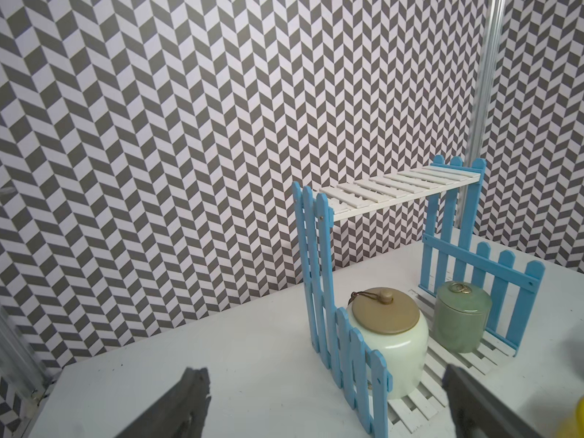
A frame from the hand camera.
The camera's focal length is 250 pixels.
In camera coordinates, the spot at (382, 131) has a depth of 65.6 centimetres.
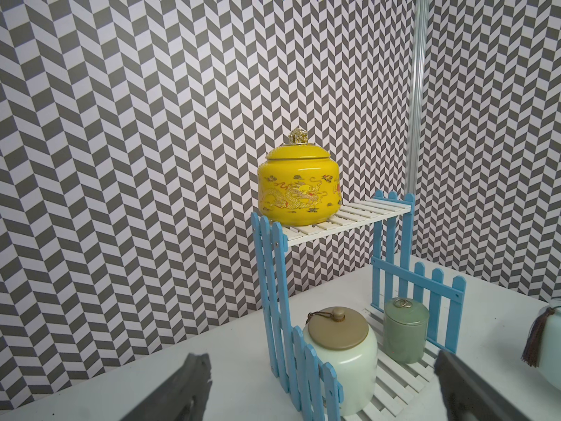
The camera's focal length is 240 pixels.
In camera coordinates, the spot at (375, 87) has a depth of 74.2 centimetres.
